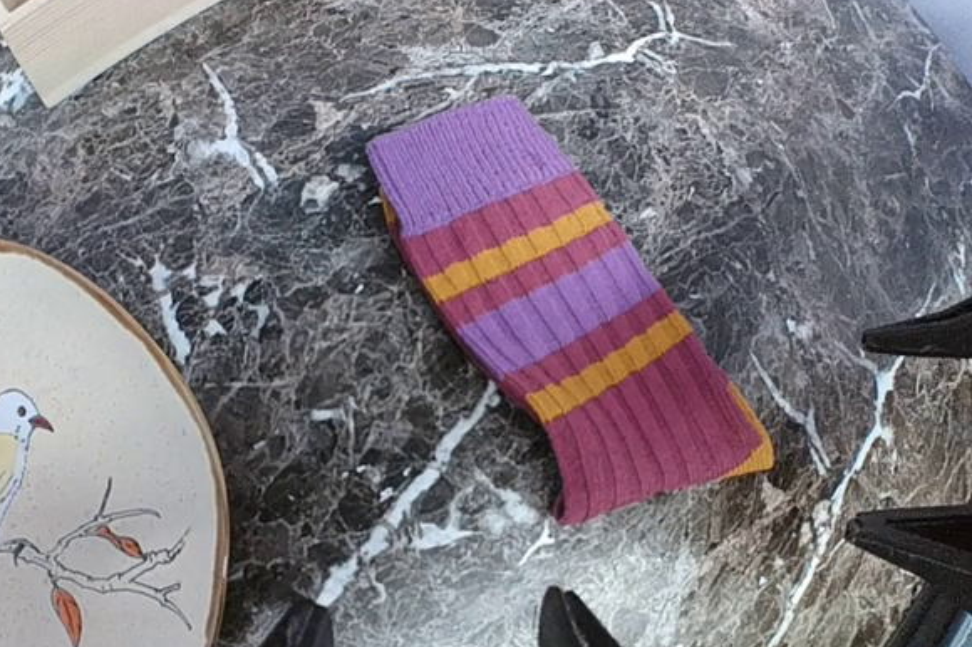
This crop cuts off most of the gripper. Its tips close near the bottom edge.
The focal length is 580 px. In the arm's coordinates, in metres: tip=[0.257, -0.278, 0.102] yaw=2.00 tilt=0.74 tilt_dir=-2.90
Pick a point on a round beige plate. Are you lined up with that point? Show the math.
Round beige plate: at (66, 523)
Spot straight below the gripper: (386, 558)
Gap right in the image ~ -0.107 m
Gap up in the image ~ 0.007 m
Image right, in the arm's axes = (cos(yaw), sin(yaw)) = (cos(2.00), sin(2.00)) = (-0.416, 0.909)
Image up, in the arm's axes = (-sin(yaw), cos(yaw)) = (-0.909, -0.416)
Move = gap right * image right + gap up * image up = -0.107 * (-0.416, 0.909) + 0.007 * (-0.909, -0.416) = (0.038, -0.100) m
Target = tip + move = (0.257, -0.278) + (0.038, -0.100) = (0.295, -0.378) m
Length of the move = sqrt(0.038**2 + (-0.100)**2) = 0.107 m
Lined up (within 0.02 m)? 0.107 >= 0.02, so no
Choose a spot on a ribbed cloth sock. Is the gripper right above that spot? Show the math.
Ribbed cloth sock: at (535, 280)
Spot straight below the gripper: (386, 558)
Gap right in the image ~ 0.052 m
Gap up in the image ~ 0.094 m
Image right, in the arm's axes = (cos(yaw), sin(yaw)) = (cos(2.00), sin(2.00)) = (-0.416, 0.909)
Image up, in the arm's axes = (-sin(yaw), cos(yaw)) = (-0.909, -0.416)
Move = gap right * image right + gap up * image up = 0.052 * (-0.416, 0.909) + 0.094 * (-0.909, -0.416) = (-0.107, 0.008) m
Target = tip + move = (0.257, -0.278) + (-0.107, 0.008) = (0.150, -0.270) m
Length of the move = sqrt((-0.107)**2 + 0.008**2) = 0.107 m
Lined up (within 0.02 m)? 0.107 >= 0.02, so no
